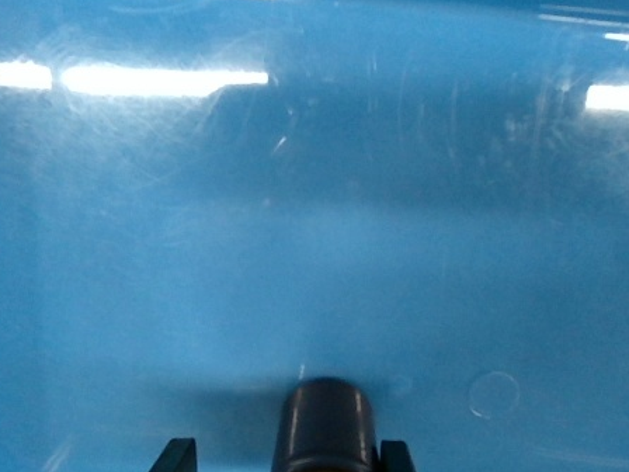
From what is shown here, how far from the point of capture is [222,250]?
0.160 meters

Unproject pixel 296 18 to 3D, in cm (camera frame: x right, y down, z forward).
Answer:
(-0.5, -5.6, 14.7)

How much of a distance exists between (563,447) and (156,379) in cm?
13.4

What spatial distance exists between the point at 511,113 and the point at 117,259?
0.120 m

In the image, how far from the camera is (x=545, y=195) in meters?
0.154

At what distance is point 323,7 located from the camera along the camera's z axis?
0.478ft

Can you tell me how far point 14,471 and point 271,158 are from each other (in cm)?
13.7

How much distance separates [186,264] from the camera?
161 mm

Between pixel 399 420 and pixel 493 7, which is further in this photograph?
pixel 399 420

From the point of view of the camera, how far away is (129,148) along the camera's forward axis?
155mm

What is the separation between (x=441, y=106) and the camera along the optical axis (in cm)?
15.0

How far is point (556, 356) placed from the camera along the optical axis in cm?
16.4

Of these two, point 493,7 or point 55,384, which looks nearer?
point 493,7

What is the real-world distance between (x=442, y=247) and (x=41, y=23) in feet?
0.410

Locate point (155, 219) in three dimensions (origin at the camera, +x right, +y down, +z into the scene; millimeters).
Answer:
(-46, -4, 159)

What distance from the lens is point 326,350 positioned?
16.6cm
